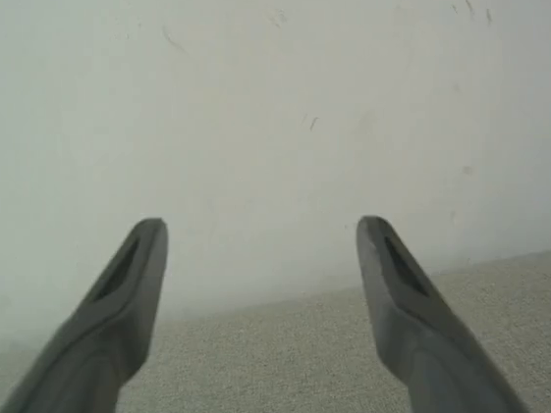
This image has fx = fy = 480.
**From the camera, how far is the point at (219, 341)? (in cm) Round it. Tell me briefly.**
The depth of the point at (219, 341) is 38 centimeters.

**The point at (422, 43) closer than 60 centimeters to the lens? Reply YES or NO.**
YES

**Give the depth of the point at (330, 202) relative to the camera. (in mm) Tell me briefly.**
The camera sees the point at (330, 202) at a depth of 492 millimeters.

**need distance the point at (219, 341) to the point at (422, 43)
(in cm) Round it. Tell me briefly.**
The estimated distance from the point at (422, 43) to the point at (219, 341) is 31 centimeters.

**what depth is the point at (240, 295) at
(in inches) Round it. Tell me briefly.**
Relative to the camera, the point at (240, 295) sits at a depth of 21 inches.

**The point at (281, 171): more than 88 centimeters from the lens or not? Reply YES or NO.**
NO

